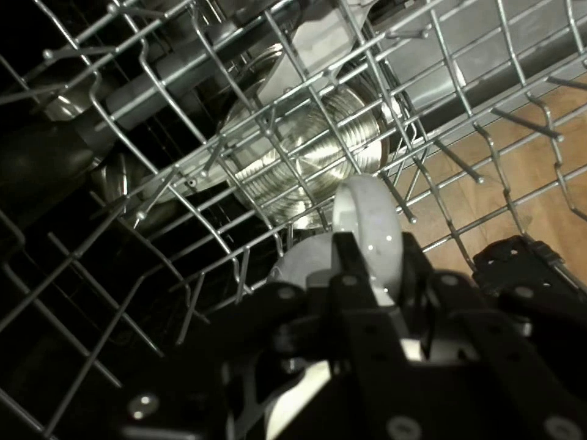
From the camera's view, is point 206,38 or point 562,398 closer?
point 562,398

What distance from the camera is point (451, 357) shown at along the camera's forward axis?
4.49 inches

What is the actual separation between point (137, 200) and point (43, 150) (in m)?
0.075

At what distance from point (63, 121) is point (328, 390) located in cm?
28.8

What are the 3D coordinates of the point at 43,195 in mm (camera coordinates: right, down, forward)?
(-155, -15, 278)

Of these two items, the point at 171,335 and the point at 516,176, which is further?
the point at 516,176

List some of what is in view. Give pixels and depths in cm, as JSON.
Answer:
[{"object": "handle", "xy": [374, 226], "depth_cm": 16.0}]

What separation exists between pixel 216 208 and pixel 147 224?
5.4 centimetres

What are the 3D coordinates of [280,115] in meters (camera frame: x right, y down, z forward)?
(-0.009, -0.078, 0.335)

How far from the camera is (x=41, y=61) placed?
32.5 centimetres

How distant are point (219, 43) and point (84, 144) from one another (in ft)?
0.377

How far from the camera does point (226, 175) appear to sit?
35.9 cm

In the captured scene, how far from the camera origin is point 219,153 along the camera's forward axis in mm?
336

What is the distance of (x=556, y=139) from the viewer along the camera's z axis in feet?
1.044

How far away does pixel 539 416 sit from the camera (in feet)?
0.235

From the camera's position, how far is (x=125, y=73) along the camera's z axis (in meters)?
0.317

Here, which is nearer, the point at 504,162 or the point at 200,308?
the point at 200,308

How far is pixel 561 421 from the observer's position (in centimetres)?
7.0
